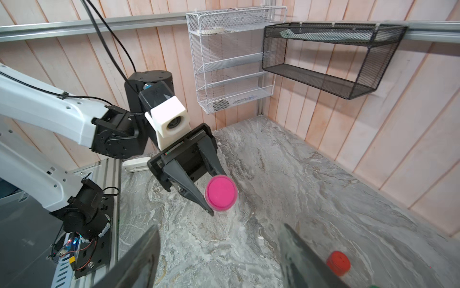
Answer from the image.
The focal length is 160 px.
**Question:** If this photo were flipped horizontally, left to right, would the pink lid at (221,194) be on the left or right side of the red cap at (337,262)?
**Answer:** right

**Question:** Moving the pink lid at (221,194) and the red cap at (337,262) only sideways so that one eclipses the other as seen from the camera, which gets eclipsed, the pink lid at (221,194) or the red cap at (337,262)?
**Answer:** the red cap

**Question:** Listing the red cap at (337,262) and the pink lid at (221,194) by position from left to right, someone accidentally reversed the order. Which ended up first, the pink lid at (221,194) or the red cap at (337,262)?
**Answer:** the red cap

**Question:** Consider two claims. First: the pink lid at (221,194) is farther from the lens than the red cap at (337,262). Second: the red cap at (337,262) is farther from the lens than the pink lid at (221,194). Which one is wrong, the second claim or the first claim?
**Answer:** the first claim

